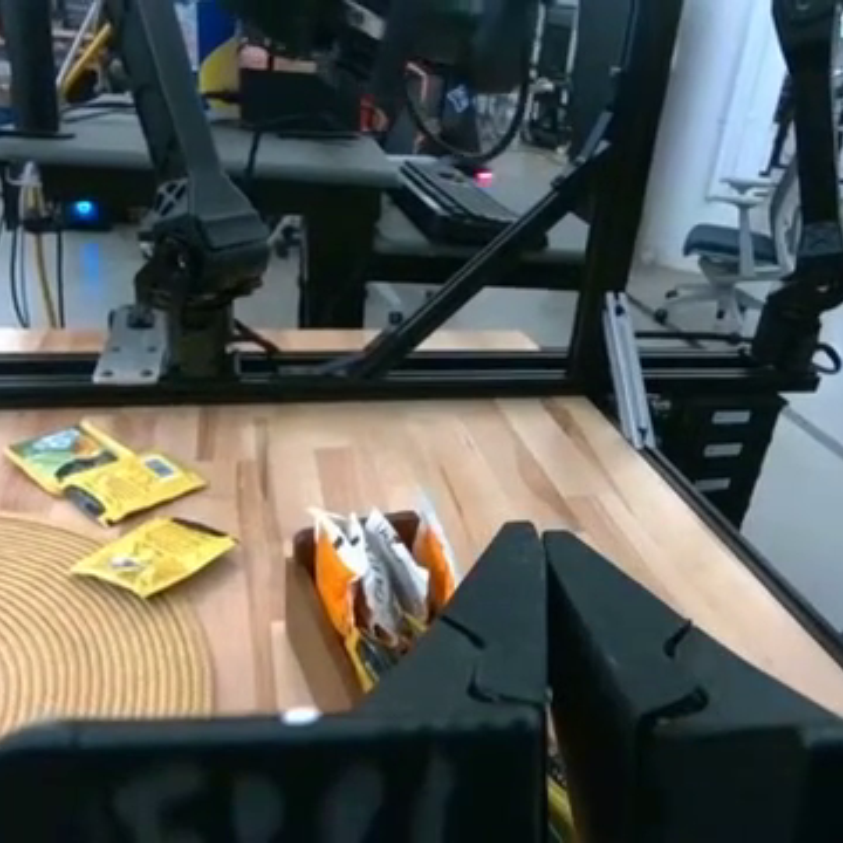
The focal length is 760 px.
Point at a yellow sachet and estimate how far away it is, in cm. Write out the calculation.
Pixel: (141, 481)
Edges: (79, 505), (179, 465)
Size in the image = sqrt((179 - 79)^2 + (505 - 465)^2) = 108 px
Real size: about 7.0 cm
Depth = focal length * real size / size in the image = 760 * 7.0 / 108 = 49.3 cm
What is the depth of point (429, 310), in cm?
67.5
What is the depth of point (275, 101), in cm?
111.3
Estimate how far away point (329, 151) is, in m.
1.04
